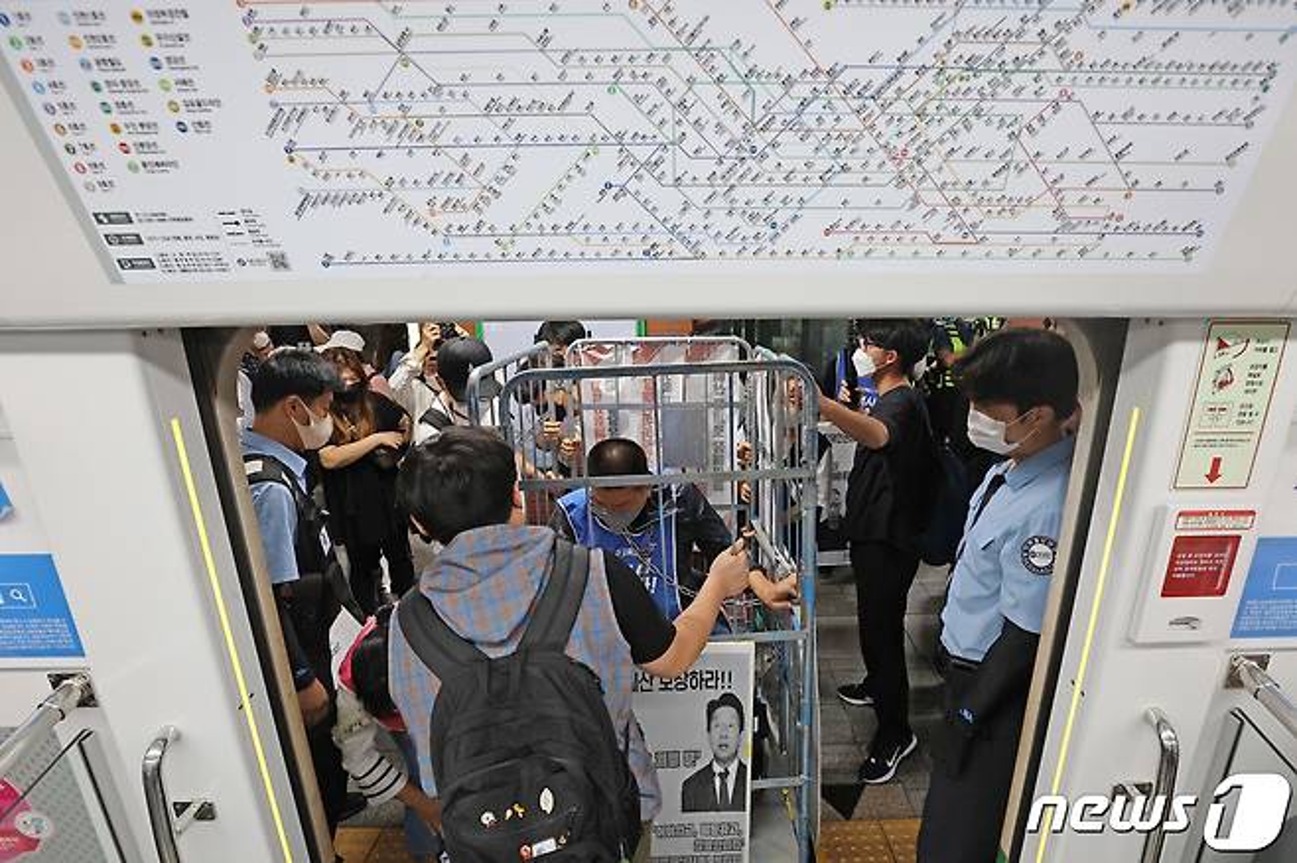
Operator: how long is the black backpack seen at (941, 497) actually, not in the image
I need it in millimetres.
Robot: Approx. 505 millimetres.
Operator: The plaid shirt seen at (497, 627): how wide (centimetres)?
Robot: Approx. 52.2 centimetres.
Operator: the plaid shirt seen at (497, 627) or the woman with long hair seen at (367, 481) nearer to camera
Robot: The plaid shirt.
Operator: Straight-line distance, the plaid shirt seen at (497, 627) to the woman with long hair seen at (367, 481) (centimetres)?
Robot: Approx. 204.1 centimetres.
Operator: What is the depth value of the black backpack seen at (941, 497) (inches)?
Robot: Approx. 110.0 inches.
